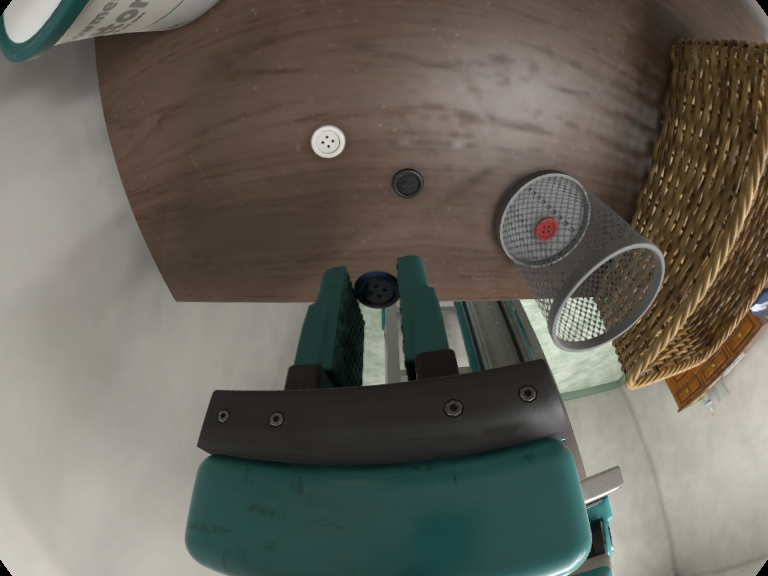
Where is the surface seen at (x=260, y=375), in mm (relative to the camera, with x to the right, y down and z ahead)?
(-276, 195, 572)

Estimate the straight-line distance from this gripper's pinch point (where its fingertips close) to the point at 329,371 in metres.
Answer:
0.056

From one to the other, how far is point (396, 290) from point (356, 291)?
1.8cm

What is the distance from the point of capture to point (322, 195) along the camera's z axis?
183 mm

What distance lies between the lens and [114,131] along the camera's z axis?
0.126 metres

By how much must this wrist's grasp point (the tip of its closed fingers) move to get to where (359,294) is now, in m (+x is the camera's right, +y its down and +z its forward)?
(-0.009, 0.000, -0.004)

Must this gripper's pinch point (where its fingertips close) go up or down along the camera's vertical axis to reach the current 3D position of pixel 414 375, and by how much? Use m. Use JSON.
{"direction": "down", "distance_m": 0.024}

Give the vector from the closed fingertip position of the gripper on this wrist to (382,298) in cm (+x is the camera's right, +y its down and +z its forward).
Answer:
(0.2, 0.2, -0.1)

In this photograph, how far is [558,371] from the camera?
2.098 m

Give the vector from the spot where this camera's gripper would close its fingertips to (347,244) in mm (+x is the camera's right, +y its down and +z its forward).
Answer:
(-25, -35, 78)

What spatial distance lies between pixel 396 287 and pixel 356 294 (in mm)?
18

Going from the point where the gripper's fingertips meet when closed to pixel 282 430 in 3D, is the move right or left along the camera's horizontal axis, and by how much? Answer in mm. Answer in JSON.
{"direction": "left", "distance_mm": 22}

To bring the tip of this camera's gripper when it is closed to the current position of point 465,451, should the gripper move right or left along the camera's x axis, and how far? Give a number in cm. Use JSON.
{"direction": "right", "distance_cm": 1.9}

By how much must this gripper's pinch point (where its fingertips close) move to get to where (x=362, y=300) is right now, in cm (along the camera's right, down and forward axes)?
(-0.8, 0.3, -0.2)

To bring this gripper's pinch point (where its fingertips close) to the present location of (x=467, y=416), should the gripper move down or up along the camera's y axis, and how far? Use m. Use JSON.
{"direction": "down", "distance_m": 0.026}

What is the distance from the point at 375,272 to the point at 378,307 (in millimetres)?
20

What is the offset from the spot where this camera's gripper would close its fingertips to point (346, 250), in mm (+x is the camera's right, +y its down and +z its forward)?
(-26, -31, 81)

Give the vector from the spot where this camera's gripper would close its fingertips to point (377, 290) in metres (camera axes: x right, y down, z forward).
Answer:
(-0.001, -0.001, -0.004)

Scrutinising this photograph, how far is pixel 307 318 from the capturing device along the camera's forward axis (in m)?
0.098

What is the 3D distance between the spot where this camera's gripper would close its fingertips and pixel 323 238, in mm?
94
